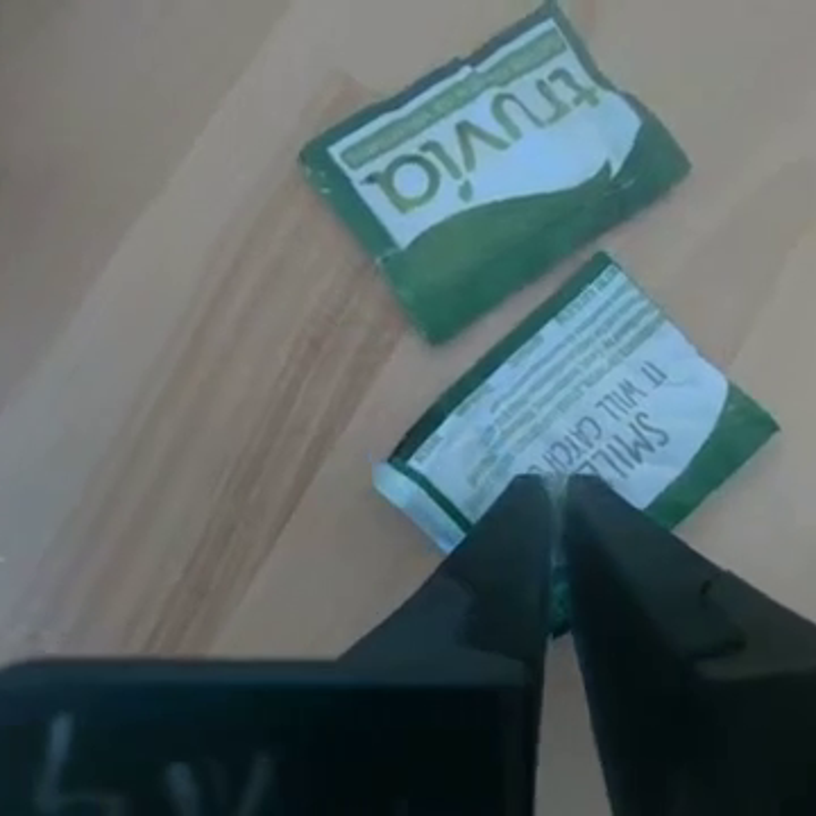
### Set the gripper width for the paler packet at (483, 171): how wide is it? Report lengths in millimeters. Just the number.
43

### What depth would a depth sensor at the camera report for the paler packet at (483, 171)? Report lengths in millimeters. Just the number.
104

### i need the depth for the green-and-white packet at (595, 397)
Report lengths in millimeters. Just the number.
101

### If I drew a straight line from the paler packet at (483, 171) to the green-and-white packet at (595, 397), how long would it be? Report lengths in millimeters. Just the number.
35

